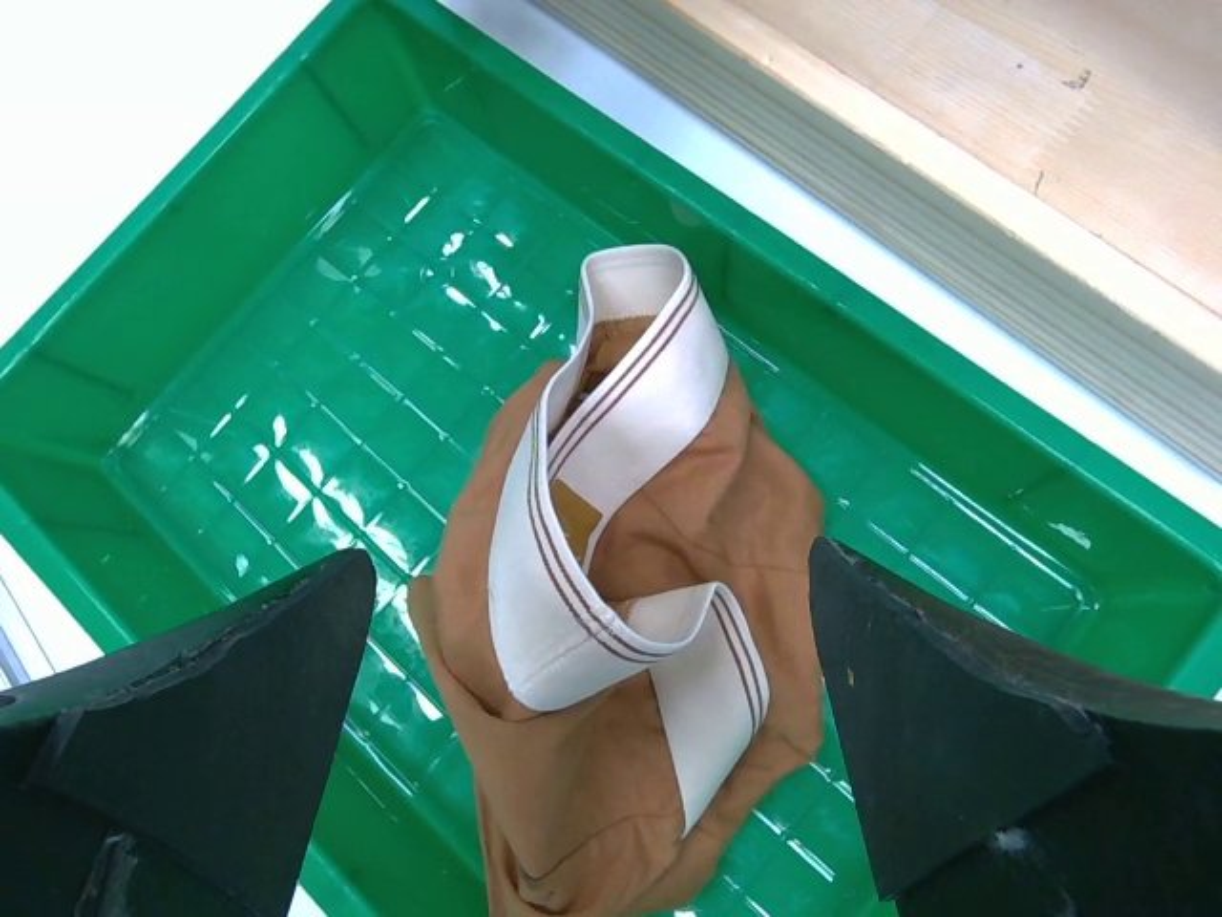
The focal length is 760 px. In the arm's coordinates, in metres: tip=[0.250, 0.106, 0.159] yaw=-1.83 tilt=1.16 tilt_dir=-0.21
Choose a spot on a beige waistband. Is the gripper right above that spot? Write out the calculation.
Beige waistband: at (569, 654)
Where the gripper would land: (634, 603)
Gap right in the image ~ -0.011 m
Gap up in the image ~ -0.016 m
Image right, in the arm's axes = (cos(yaw), sin(yaw)) = (cos(-1.83), sin(-1.83)) = (-0.256, -0.967)
Image up, in the arm's axes = (-sin(yaw), cos(yaw)) = (0.967, -0.256)
Move = gap right * image right + gap up * image up = -0.011 * (-0.256, -0.967) + (-0.016) * (0.967, -0.256) = (-0.013, 0.015) m
Goal = tip + move = (0.250, 0.106) + (-0.013, 0.015) = (0.237, 0.121) m
Distance to move = sqrt((-0.013)**2 + 0.015**2) = 0.01985 m
Lined up (within 0.02 m)? 0.01985 < 0.02, so yes
